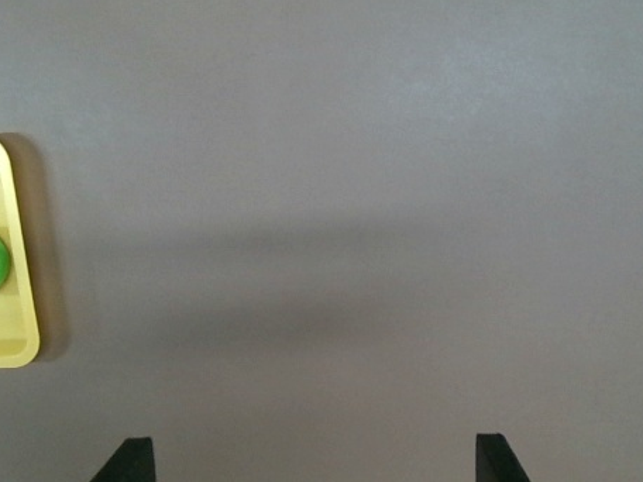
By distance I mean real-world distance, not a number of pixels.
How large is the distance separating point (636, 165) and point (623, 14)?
144mm

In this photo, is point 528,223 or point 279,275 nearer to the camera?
point 528,223

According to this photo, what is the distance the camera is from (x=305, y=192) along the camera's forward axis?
57.7 cm

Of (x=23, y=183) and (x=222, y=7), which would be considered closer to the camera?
(x=222, y=7)

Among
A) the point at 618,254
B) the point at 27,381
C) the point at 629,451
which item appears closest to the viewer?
the point at 618,254

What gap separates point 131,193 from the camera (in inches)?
23.84

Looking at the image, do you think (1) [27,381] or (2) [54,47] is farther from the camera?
(1) [27,381]

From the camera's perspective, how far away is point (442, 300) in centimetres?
57.6

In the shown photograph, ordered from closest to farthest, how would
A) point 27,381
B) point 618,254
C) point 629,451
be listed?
point 618,254, point 629,451, point 27,381

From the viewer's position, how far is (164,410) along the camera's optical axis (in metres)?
0.65

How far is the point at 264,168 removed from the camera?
0.58m

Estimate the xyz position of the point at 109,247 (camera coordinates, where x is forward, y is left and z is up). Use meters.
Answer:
(0.621, 0.236, -0.007)

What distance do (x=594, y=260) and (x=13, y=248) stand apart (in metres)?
0.61

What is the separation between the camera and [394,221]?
569 millimetres

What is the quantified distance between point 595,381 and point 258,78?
47.9cm

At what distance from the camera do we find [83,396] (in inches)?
26.02

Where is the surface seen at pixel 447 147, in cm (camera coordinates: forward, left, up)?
(54.7, -12.8, 9.5)

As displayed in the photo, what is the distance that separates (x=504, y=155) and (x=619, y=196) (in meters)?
0.12

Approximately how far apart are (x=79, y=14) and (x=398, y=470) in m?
0.60

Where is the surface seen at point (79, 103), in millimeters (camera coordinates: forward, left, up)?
(595, 257, 147)

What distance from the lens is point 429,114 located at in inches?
21.39

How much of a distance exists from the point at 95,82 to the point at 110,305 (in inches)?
9.65

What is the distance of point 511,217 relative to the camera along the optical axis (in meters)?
0.55
